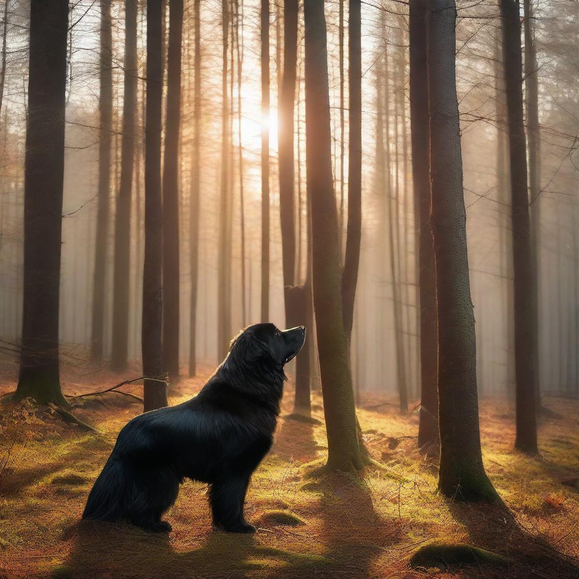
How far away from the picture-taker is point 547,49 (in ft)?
54.4

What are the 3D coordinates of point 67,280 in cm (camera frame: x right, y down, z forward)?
(-2130, -84, 4772)

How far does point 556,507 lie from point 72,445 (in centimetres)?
661

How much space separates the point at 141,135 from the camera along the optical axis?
17.9 m

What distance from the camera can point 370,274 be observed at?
42406 millimetres

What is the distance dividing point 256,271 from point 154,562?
3895 cm

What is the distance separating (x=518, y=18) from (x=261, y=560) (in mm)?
11590

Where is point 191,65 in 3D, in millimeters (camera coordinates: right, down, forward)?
(-3544, -8126, 18109)

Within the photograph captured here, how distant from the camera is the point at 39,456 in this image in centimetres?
677

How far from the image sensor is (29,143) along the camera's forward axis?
995 centimetres

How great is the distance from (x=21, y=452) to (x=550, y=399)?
21.7m

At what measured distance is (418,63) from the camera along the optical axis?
31.4 ft

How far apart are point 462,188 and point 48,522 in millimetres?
5834

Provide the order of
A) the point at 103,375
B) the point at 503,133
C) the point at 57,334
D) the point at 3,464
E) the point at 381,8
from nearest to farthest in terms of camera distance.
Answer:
1. the point at 3,464
2. the point at 381,8
3. the point at 57,334
4. the point at 103,375
5. the point at 503,133

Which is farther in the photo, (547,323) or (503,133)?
(547,323)

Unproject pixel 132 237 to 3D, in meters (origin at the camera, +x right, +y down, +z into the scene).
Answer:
(-9.02, -2.97, 28.66)

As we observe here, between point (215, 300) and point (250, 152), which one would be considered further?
point (215, 300)

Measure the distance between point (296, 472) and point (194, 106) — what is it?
15640 mm

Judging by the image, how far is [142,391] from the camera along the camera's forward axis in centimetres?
1324

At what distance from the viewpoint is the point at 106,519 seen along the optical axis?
4.36 meters

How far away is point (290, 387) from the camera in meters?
19.0

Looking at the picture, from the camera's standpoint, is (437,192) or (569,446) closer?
(437,192)

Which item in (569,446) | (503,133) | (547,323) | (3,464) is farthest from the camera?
(547,323)
